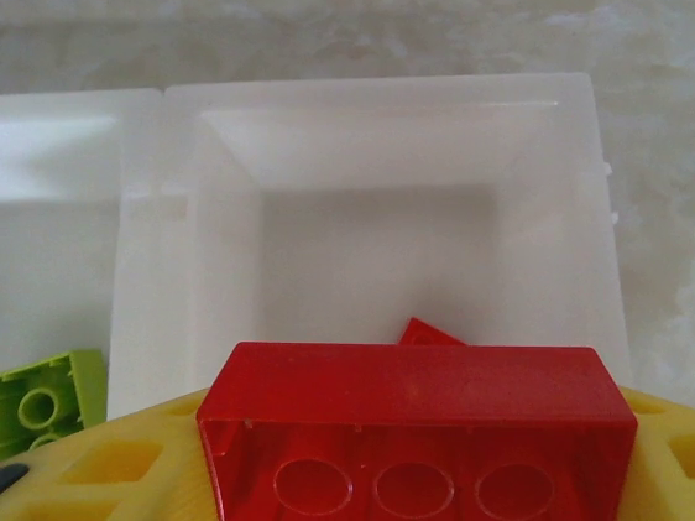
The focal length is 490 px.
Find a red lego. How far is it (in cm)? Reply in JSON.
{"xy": [328, 431], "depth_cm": 6.0}
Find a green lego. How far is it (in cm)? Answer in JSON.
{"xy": [53, 397], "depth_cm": 16.7}
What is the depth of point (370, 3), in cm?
22.9
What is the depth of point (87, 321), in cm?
19.2
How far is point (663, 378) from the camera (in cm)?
20.0
